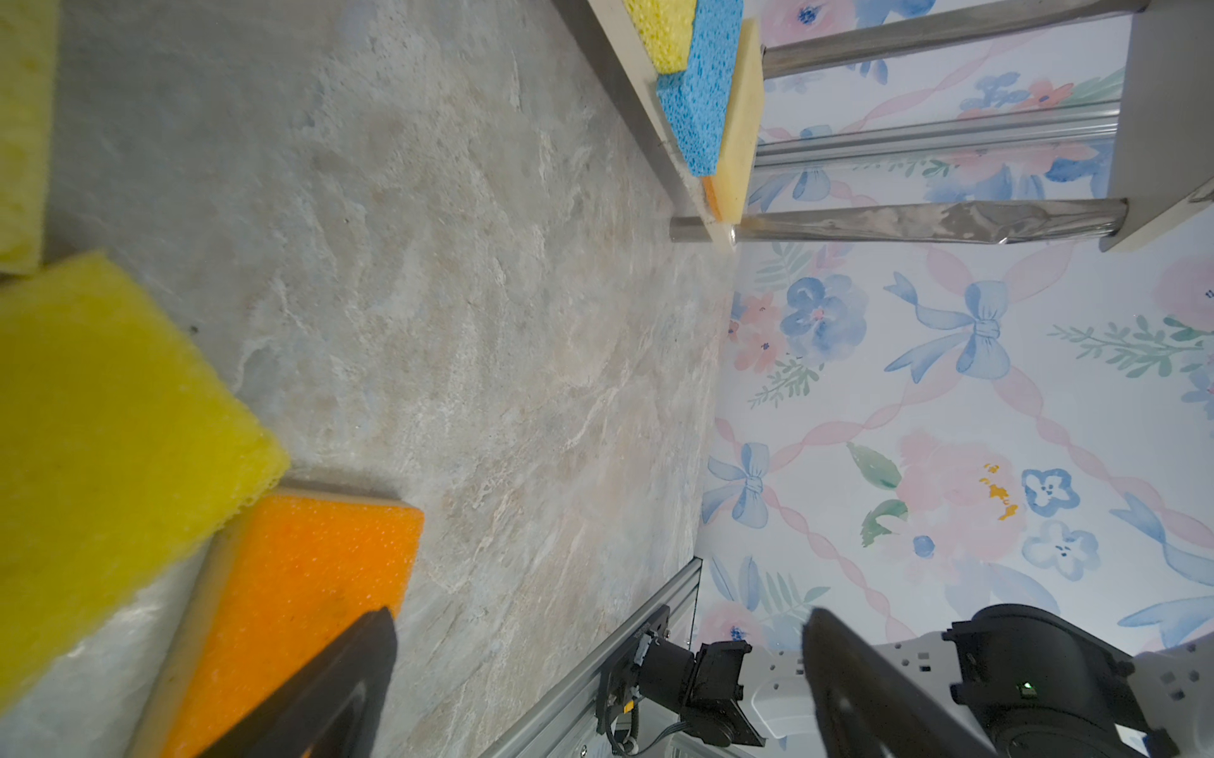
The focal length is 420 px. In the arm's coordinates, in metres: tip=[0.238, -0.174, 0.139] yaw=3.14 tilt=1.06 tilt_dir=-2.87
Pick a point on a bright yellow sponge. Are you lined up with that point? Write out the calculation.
Bright yellow sponge: at (136, 453)
Going straight down, the gripper lands at: (312, 507)
Offset right in the picture ~ -0.038 m
Offset up in the picture ~ 0.032 m
Picture right, in the arm's axes = (cos(yaw), sin(yaw)) = (cos(3.14), sin(3.14)) = (-1.000, 0.002)
Picture up, in the arm's axes = (-sin(yaw), cos(yaw)) = (-0.002, -1.000)
Move = offset right * picture right + offset up * picture up = -0.038 * (-1.000, 0.002) + 0.032 * (-0.002, -1.000) = (0.038, -0.032) m
Goal = tip + move = (0.238, -0.174) + (0.038, -0.032) = (0.276, -0.206) m
Length of the move = sqrt(0.038**2 + (-0.032)**2) = 0.050 m
Lined up (within 0.02 m)? 0.050 >= 0.02, so no
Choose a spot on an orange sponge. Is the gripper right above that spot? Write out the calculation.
Orange sponge: at (309, 561)
Going straight down, the gripper lands at: (312, 507)
Offset right in the picture ~ -0.003 m
Offset up in the picture ~ -0.018 m
Picture right, in the arm's axes = (cos(yaw), sin(yaw)) = (cos(3.14), sin(3.14)) = (-1.000, 0.002)
Picture up, in the arm's axes = (-sin(yaw), cos(yaw)) = (-0.002, -1.000)
Move = offset right * picture right + offset up * picture up = -0.003 * (-1.000, 0.002) + (-0.018) * (-0.002, -1.000) = (0.003, 0.018) m
Goal = tip + move = (0.238, -0.174) + (0.003, 0.018) = (0.241, -0.156) m
Length of the move = sqrt(0.003**2 + 0.018**2) = 0.018 m
Lined up (within 0.02 m)? 0.018 < 0.02, so yes
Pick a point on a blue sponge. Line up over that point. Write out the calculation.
Blue sponge: at (693, 93)
Going straight down, the gripper lands at: (312, 507)
Offset right in the picture ~ 0.190 m
Offset up in the picture ~ 0.168 m
Picture right, in the arm's axes = (cos(yaw), sin(yaw)) = (cos(3.14), sin(3.14)) = (-1.000, 0.002)
Picture up, in the arm's axes = (-sin(yaw), cos(yaw)) = (-0.002, -1.000)
Move = offset right * picture right + offset up * picture up = 0.190 * (-1.000, 0.002) + 0.168 * (-0.002, -1.000) = (-0.190, -0.168) m
Goal = tip + move = (0.238, -0.174) + (-0.190, -0.168) = (0.048, -0.342) m
Length of the move = sqrt((-0.190)**2 + (-0.168)**2) = 0.254 m
Lined up before moving (within 0.02 m)? 0.254 >= 0.02, so no
